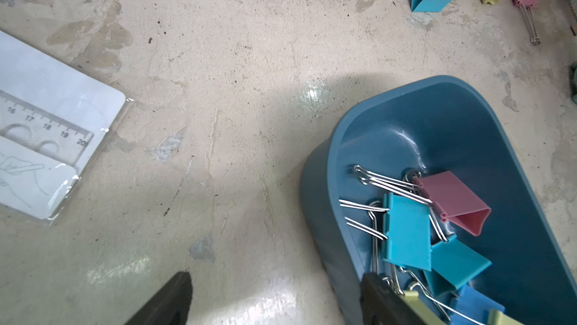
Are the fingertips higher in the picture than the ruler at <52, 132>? No.
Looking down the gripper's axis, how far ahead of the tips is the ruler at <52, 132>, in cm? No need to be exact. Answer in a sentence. The forward offset of the ruler at <52, 132> from the gripper's fingertips along the approach axis is 6 centimeters.
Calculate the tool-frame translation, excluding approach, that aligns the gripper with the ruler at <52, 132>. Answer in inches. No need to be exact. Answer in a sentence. To line the gripper up with the ruler at <52, 132> in its own frame, it should move 5 inches left and 2 inches up.
